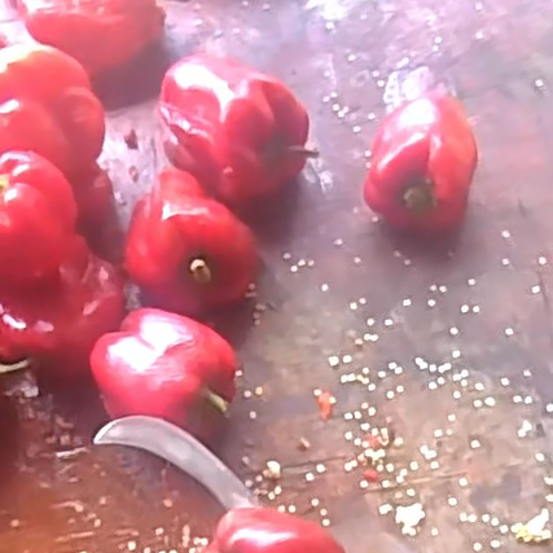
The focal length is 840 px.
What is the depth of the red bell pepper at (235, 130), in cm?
57.8
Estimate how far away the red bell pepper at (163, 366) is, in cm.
50.8
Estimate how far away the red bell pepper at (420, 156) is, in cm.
56.9
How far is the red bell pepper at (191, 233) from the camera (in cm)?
54.8
